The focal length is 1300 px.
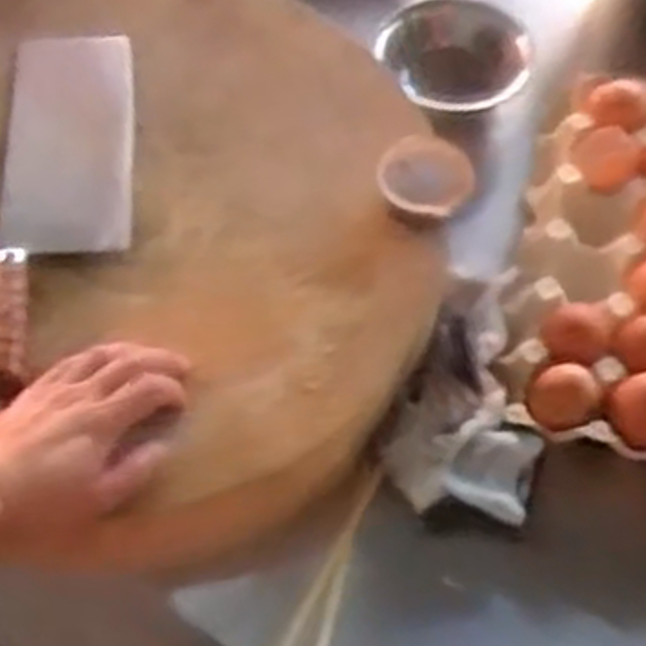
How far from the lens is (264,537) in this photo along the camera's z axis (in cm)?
85.4

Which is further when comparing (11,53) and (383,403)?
(11,53)

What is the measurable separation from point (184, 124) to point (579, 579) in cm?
41.9

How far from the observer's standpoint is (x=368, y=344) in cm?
81.2

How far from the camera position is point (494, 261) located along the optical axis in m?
0.973

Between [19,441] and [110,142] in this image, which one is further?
[110,142]

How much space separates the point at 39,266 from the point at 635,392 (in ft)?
1.288

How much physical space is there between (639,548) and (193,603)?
298 mm

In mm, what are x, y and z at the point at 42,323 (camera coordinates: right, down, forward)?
(-184, 0, 840)

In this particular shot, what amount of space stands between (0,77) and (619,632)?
59.7cm

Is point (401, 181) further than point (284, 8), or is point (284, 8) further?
point (284, 8)

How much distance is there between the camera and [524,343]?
0.861m

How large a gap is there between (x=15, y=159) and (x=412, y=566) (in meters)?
0.396

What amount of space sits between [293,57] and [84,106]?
158 millimetres

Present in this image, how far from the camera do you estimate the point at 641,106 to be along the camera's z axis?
0.961 meters

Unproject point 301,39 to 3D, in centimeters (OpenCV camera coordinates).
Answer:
(-1.7, -21.3, 98.3)

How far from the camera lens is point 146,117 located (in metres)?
0.949

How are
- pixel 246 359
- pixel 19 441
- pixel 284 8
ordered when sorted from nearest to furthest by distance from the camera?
pixel 19 441, pixel 246 359, pixel 284 8

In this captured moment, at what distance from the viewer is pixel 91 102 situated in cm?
94.6

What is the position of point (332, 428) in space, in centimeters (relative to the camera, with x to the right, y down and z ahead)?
(0.5, 6.4, 79.2)

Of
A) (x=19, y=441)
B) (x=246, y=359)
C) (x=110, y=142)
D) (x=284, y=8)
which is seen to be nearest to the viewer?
(x=19, y=441)

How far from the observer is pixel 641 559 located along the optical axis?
2.842ft

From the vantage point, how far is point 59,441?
0.734 m
